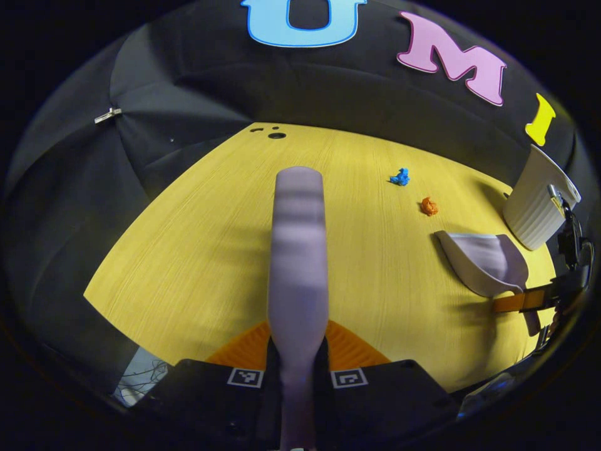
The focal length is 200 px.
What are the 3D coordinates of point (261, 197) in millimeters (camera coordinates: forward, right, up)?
(372, -73, 60)

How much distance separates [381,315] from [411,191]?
32.8cm

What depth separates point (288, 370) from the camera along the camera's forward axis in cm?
8.2

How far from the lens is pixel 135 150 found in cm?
51.1

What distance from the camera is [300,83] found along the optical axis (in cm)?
50.8

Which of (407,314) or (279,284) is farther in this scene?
(407,314)

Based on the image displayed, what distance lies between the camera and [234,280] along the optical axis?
9.87 inches

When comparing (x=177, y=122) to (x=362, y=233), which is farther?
(x=177, y=122)

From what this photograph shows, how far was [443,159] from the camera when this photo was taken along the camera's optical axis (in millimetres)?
570

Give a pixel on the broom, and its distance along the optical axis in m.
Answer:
[298, 251], 0.117 m

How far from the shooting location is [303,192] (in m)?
0.14

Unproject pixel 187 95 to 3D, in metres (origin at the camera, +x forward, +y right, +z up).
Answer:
(0.545, -0.446, 0.599)

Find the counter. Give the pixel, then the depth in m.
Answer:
(195, 251), 0.282 m

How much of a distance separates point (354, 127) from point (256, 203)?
0.51 m

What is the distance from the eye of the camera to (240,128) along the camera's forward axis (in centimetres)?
75.9

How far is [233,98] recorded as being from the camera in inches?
23.98

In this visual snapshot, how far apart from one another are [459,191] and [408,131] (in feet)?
0.95

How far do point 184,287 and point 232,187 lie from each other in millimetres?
248

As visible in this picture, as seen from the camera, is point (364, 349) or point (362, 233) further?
point (362, 233)
